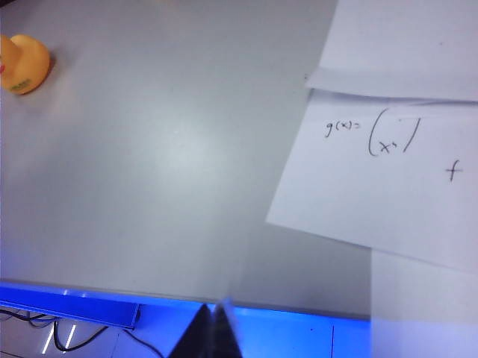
the yellow duck located at (24, 55) sideways distance from gripper (centimeters) = left: 15.8
required vertical gripper shift to the yellow duck located at (24, 55), wrist frame (centimeters) = up: 2.7
the yellow duck located at (24, 55) forward offset from the fingertips along the gripper's pointing direction (centimeters) = 19.7
